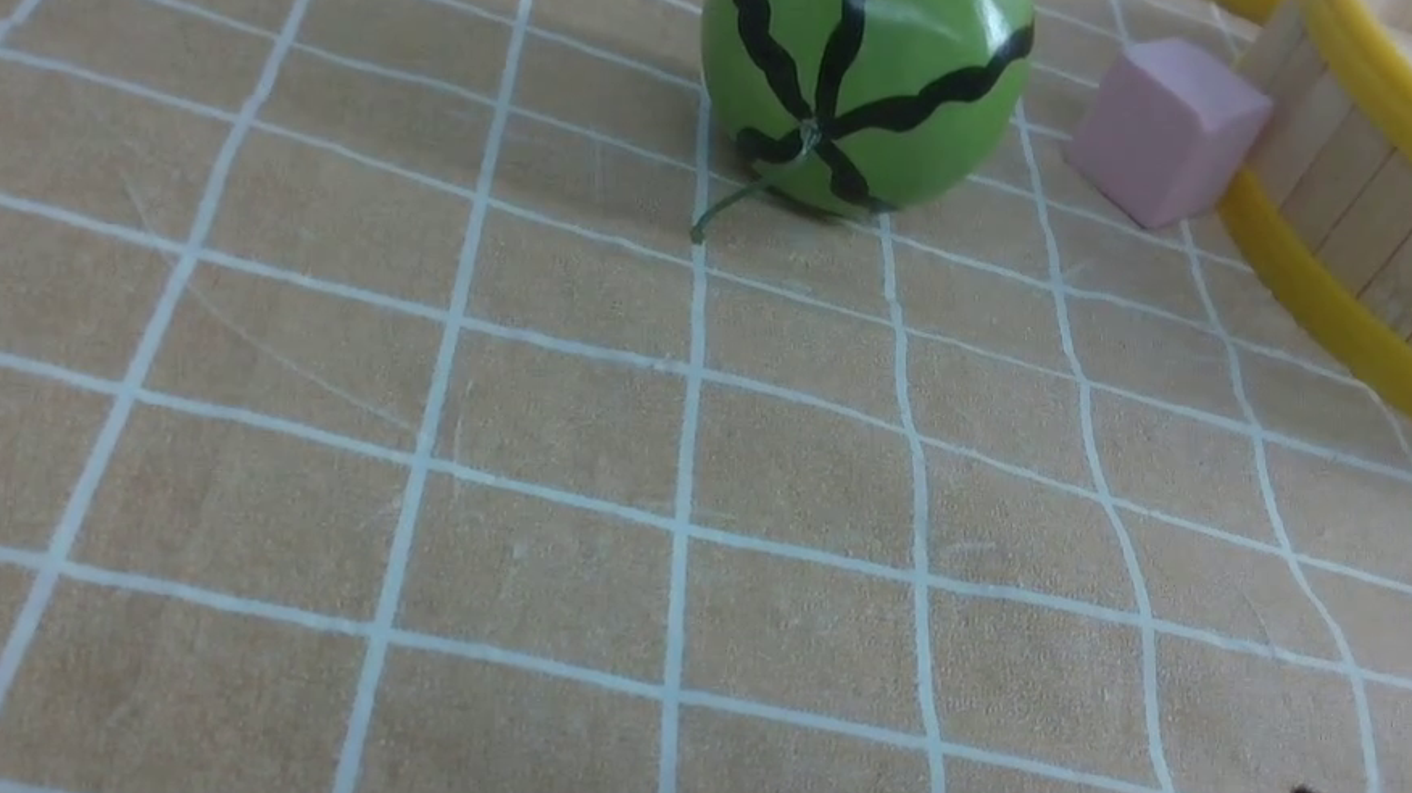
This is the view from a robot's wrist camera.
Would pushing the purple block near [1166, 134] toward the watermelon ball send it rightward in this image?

No.

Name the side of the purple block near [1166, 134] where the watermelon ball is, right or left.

Left.

